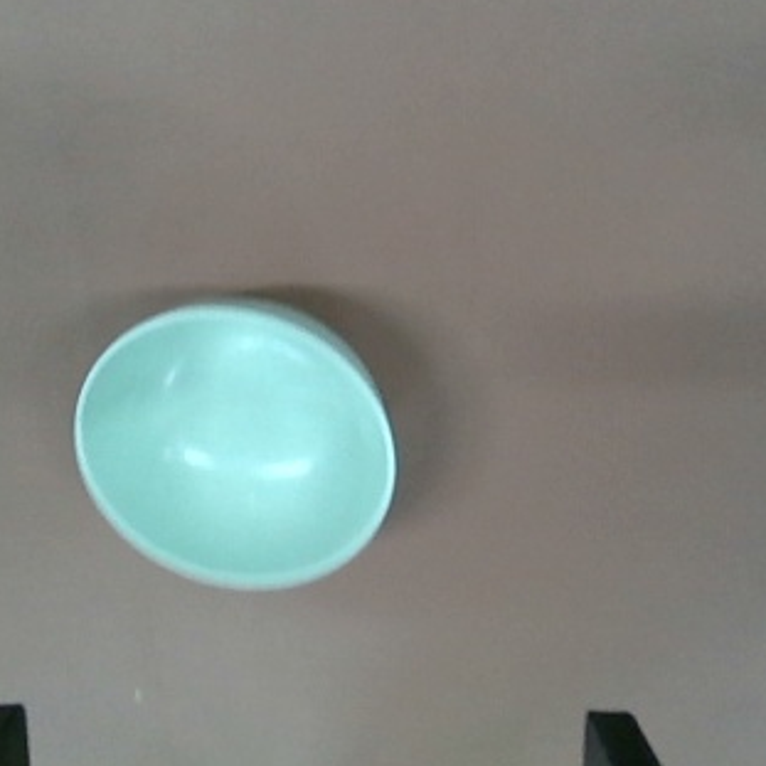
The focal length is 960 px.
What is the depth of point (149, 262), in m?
0.413
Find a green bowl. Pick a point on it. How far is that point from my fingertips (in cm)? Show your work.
Where the fingertips would meet: pixel (315, 732), depth ~ 16.4 cm
Green bowl: pixel (232, 424), depth ~ 44.4 cm
Ahead = object depth - fingertip depth = 44.4 - 16.4 = 28.0 cm
Right of the fingertips ~ -5.7 cm
Down from the fingertips ~ -4.1 cm
Distance = sqrt(ahead**2 + right**2 + down**2) = sqrt(28.0**2 + (-5.7)**2 + (-4.1)**2) = 28.9 cm
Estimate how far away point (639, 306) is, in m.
0.402
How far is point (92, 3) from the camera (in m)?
0.362
